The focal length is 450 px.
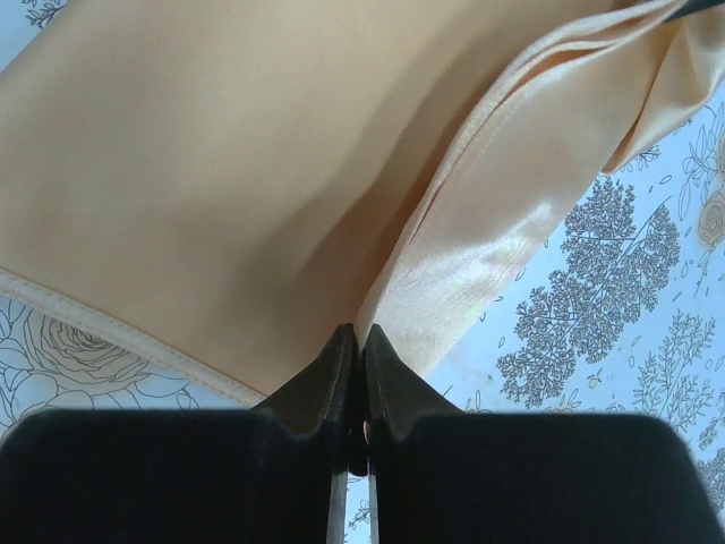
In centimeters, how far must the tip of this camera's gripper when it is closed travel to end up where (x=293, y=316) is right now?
3.0

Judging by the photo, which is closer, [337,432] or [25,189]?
[337,432]

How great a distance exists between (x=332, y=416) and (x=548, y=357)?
7.10 inches

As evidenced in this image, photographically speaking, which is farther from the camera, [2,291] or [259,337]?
[259,337]

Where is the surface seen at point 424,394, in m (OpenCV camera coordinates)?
(0.012, 0.023, 0.086)

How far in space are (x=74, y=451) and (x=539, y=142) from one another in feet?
0.63

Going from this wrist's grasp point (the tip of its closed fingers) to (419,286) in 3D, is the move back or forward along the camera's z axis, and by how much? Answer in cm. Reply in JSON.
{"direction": "forward", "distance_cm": 2.2}

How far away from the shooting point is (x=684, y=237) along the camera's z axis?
0.797ft

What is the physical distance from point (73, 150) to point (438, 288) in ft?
0.43

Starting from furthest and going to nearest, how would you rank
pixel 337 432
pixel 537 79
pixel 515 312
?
pixel 515 312 > pixel 537 79 > pixel 337 432

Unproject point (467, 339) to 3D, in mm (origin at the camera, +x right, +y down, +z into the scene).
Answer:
(47, 28, 201)

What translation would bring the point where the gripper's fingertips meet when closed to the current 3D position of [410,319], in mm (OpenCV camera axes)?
(20, -3, 23)

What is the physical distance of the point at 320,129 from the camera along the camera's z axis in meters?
0.15

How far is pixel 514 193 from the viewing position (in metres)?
0.18

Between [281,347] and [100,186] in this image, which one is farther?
[281,347]

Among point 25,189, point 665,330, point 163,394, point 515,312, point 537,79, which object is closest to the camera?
point 25,189

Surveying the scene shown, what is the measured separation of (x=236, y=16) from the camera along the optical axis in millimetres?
136

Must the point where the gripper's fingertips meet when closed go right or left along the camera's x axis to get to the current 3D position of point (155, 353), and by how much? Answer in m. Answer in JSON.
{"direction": "left", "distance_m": 0.069}

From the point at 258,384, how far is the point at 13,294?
83 mm

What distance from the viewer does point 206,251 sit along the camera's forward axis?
148mm

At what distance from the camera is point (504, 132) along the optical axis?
0.18m

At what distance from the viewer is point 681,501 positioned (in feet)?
0.10

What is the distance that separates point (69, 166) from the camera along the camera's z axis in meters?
0.13

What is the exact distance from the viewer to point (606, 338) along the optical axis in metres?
0.24

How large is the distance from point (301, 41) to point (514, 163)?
0.10m

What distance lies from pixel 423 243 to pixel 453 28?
80 mm

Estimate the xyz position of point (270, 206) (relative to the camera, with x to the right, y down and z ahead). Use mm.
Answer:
(-32, -24, 153)
